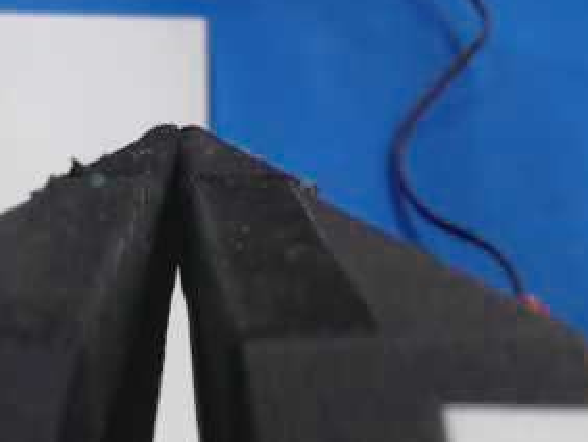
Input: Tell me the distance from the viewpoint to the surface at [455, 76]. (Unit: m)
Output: 0.476 m
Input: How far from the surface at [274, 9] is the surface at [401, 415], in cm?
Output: 44.4 cm
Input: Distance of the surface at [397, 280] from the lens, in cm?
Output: 9.0 cm
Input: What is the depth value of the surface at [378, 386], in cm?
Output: 7.0 cm
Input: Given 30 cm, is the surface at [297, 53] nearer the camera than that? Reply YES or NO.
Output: NO
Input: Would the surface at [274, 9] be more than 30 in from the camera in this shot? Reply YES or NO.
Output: NO
